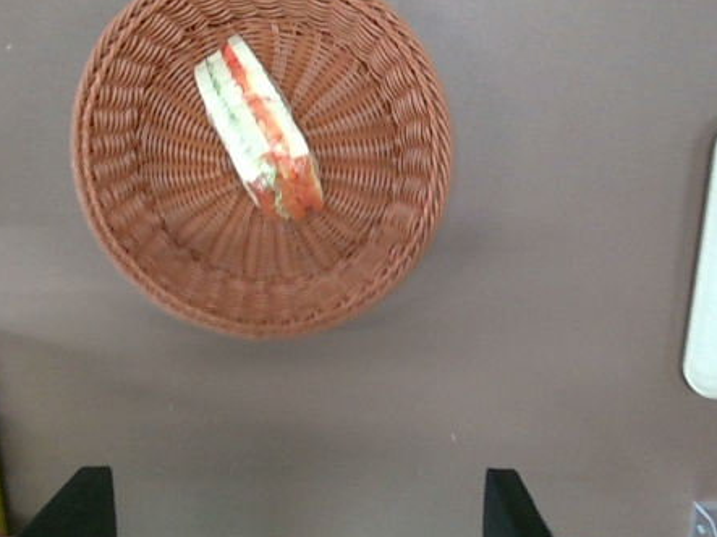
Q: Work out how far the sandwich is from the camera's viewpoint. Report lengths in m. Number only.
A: 0.433
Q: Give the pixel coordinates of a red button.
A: Not found
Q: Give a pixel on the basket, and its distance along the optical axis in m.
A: x=144, y=251, 0.521 meters
